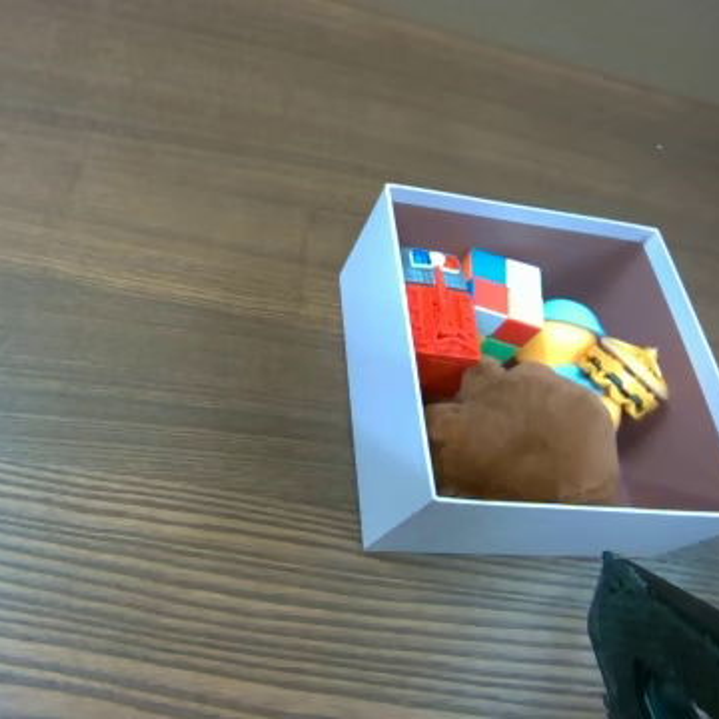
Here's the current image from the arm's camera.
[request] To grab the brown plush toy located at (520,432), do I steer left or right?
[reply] Easy: right.
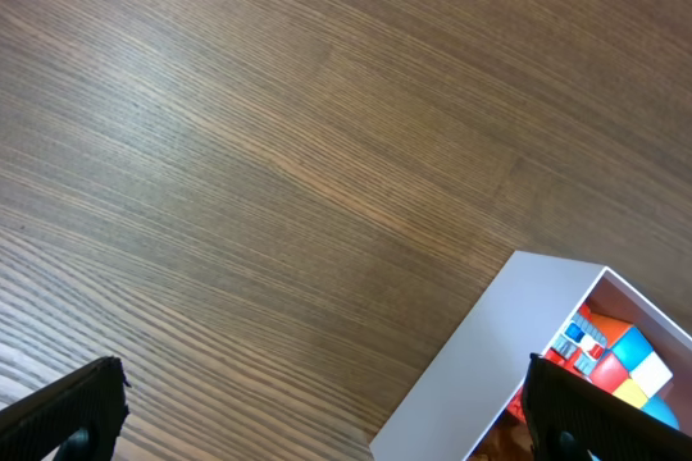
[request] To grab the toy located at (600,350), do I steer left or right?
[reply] Easy: right.
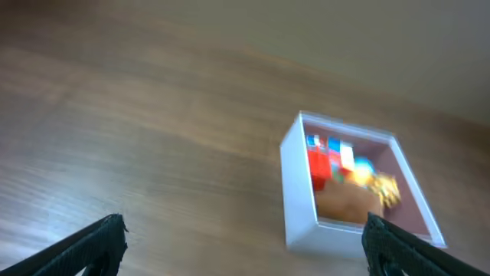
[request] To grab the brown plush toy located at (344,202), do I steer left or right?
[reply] Easy: right.
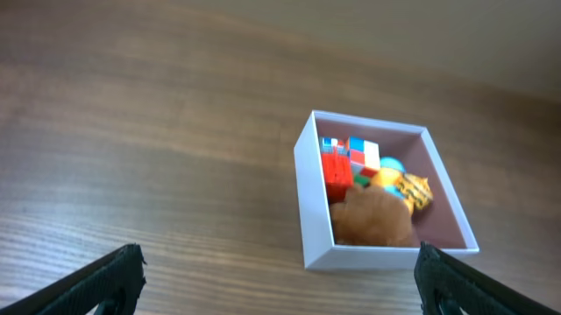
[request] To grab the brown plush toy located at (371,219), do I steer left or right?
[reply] Easy: right.
